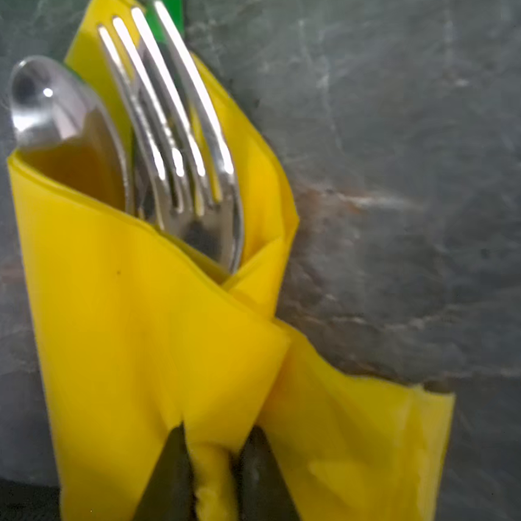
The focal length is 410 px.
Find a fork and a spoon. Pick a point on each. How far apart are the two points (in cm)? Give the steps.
Fork: pixel (194, 185), depth: about 9.3 cm
Spoon: pixel (64, 129), depth: about 10.4 cm
Offset across the image: about 3.6 cm
Depth offset = 10.4 - 9.3 = 1.1 cm
Distance = sqrt(offset across the image^2 + depth offset^2) = sqrt(3.6^2 + 1.1^2) = 3.8 cm
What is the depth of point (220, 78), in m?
0.093
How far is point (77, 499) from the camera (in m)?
0.100
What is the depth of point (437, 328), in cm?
7.8
